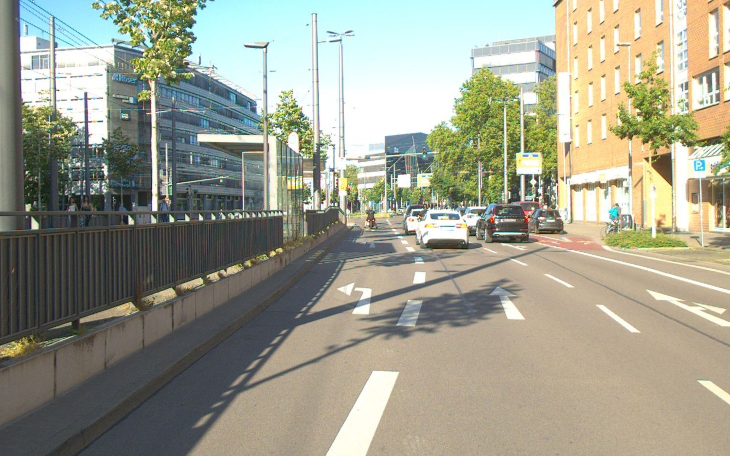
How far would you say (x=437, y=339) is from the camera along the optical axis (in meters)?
9.37

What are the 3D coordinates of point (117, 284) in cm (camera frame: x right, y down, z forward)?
(-231, 50, 740)

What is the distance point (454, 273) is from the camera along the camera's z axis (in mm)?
19018

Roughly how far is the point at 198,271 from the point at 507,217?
2622cm

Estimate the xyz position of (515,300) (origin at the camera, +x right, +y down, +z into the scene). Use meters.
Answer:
(2.56, 1.18, 13.38)

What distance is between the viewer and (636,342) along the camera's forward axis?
9254 millimetres

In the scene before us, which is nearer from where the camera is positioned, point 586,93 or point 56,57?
point 56,57

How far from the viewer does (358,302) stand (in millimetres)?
12898

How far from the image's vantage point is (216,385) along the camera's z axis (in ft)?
22.6

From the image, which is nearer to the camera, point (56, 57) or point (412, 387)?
point (412, 387)

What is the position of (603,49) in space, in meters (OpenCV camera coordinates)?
(17.98, -12.80, 58.52)

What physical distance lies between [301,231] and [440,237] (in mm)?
7779

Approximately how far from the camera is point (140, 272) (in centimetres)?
800

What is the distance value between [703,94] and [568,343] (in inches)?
1418

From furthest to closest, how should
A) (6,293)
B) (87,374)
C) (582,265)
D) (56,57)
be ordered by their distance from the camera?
(56,57), (582,265), (87,374), (6,293)

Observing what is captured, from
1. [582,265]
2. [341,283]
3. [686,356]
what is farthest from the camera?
[582,265]

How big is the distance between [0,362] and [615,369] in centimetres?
550

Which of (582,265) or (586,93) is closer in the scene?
(582,265)

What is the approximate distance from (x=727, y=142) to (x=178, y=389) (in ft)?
68.0

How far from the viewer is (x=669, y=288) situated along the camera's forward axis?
16.0 m

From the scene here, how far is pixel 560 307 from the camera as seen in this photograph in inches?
497

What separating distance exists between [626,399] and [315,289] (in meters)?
8.89

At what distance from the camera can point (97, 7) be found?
470 inches
